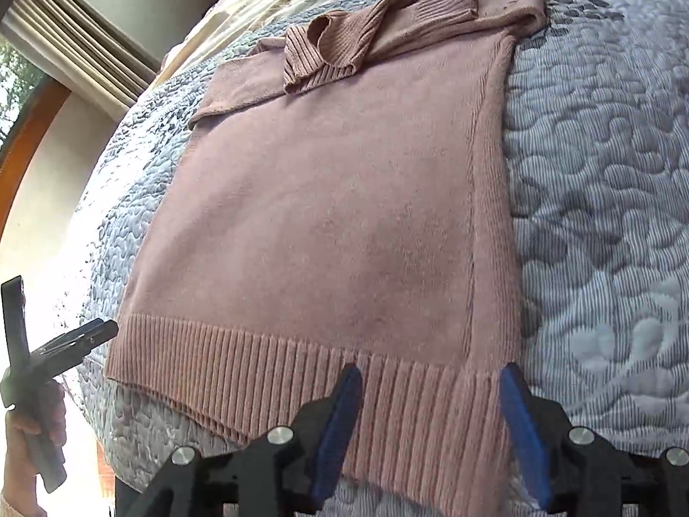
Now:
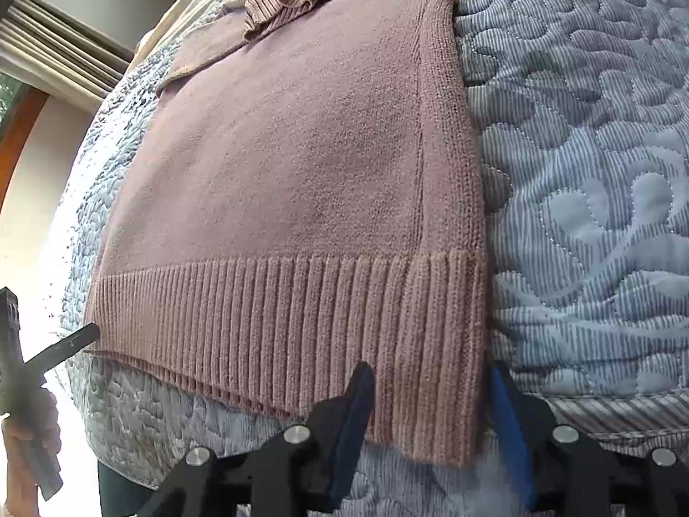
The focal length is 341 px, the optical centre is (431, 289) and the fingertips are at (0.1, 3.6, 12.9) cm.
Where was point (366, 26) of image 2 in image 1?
[416, 123]
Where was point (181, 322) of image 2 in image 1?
[233, 383]
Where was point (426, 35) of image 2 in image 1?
[479, 158]
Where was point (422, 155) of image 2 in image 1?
[473, 286]
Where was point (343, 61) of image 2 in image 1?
[395, 161]
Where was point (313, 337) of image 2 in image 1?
[371, 420]
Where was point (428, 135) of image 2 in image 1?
[480, 271]
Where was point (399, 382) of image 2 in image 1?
[444, 462]
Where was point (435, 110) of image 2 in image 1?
[487, 247]
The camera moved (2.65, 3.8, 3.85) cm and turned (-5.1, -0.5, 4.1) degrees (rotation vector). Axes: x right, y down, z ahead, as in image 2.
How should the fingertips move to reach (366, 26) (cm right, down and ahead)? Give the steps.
Match in image 1: (416, 123)
Lens distortion: too large to triangulate
Depth: about 18.0 cm
Right of the camera: about -4.5 cm
Down from the camera: about -18.1 cm
From the fingertips = (right, down, depth) - fingertips = (-4.5, -18.1, 18.0) - (0.1, 3.6, 12.9) = (-4.6, -21.7, 5.1) cm
Between the fingers? no
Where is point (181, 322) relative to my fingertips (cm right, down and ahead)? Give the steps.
Match in image 1: (233, 383)
Lens distortion: too large to triangulate
Depth: about 18.1 cm
Right of the camera: about -16.6 cm
Down from the camera: about 2.2 cm
From the fingertips = (right, down, depth) - fingertips = (-16.6, 2.2, 18.1) - (0.1, 3.6, 12.9) = (-16.7, -1.4, 5.2) cm
Between the fingers? no
